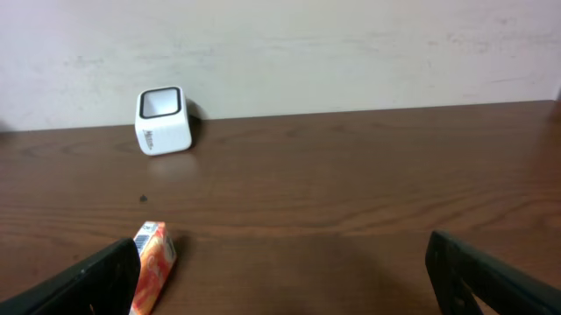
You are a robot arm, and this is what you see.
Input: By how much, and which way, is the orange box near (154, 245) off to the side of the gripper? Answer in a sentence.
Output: Lining my fingers up with the orange box near (154, 245) takes a sideways move of 11.1 centimetres to the left.
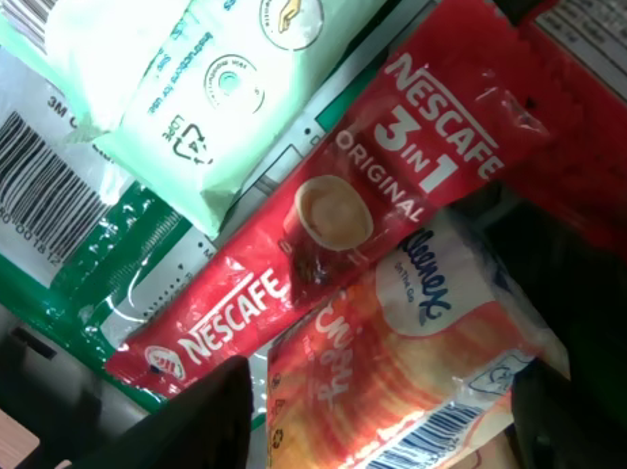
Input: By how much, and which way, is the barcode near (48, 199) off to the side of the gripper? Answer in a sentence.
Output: Lining my fingers up with the barcode near (48, 199) takes a sideways move of 9.6 centimetres to the left.
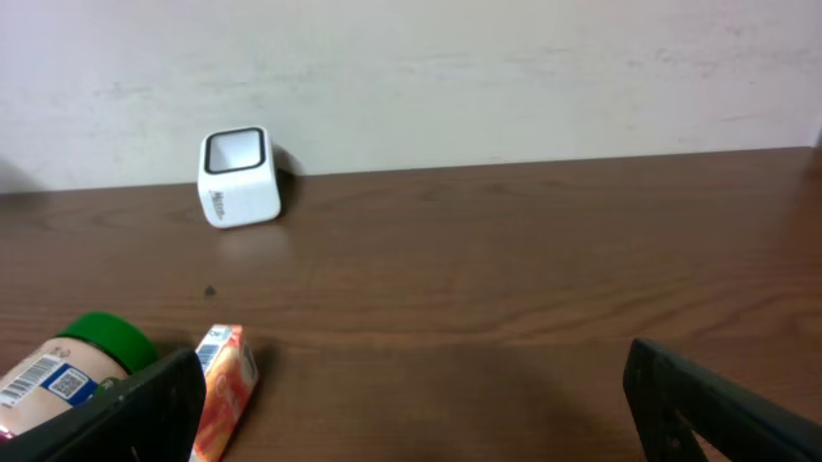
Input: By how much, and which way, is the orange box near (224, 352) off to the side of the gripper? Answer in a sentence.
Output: Lining my fingers up with the orange box near (224, 352) takes a sideways move of 11.4 centimetres to the left.
